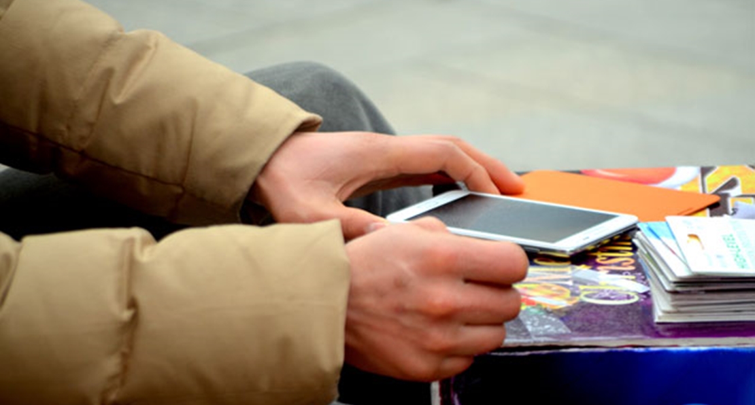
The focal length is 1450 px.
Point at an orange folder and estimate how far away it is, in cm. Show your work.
Pixel: (612, 194)
Opposite edges: (525, 183), (715, 202)
Size in the image = √((715 − 525)² + (202 − 183)²) = 191 px
Actual size ≈ 11.0 cm
Depth = focal length × actual size / size in the image = 1450 × 11.0 / 191 = 83.5 cm
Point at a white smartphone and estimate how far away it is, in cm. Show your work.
Pixel: (520, 221)
Opposite edges: (389, 215), (631, 228)
Size in the image = √((631 − 389)² + (228 − 215)²) = 242 px
Actual size ≈ 13.0 cm
Depth = focal length × actual size / size in the image = 1450 × 13.0 / 242 = 77.9 cm
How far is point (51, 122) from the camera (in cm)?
79.7
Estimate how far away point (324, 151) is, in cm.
78.6
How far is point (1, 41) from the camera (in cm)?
79.8
